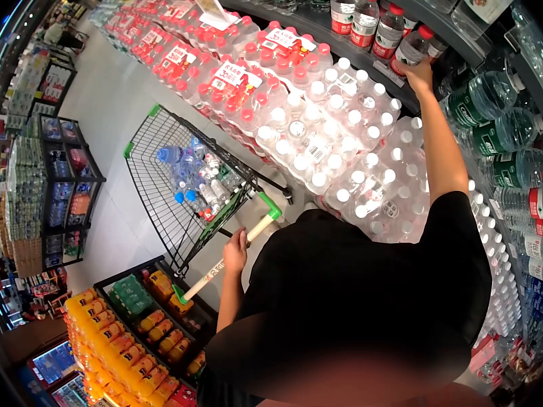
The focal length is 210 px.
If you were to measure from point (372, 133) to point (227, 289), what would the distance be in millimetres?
553

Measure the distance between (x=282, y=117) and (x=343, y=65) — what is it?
0.777ft

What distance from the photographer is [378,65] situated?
419mm

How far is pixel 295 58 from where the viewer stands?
0.472 m

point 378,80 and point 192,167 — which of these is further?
point 192,167

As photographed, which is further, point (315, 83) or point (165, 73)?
point (165, 73)

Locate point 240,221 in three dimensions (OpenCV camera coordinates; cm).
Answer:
(-22.8, 13.3, 153.4)

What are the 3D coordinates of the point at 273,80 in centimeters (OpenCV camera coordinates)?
(0.6, -33.6, 49.9)

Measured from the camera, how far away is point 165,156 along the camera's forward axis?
3.215 ft

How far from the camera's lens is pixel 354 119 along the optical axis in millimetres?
462

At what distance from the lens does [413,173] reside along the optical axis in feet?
1.444

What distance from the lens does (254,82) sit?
500 mm

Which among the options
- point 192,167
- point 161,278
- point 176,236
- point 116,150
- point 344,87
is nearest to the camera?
point 344,87

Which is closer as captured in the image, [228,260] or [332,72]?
[332,72]

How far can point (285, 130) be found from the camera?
0.556 m

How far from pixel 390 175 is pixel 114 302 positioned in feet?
5.578

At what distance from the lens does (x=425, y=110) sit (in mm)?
325

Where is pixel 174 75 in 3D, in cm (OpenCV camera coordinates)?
(-31.7, -41.9, 53.6)

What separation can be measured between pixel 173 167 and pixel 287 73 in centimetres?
84.7

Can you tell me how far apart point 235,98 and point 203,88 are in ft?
0.378

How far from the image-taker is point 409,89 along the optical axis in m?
0.412

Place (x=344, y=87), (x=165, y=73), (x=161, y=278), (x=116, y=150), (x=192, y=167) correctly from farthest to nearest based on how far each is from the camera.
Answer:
(x=116, y=150)
(x=161, y=278)
(x=192, y=167)
(x=165, y=73)
(x=344, y=87)

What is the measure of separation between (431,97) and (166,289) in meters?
1.983
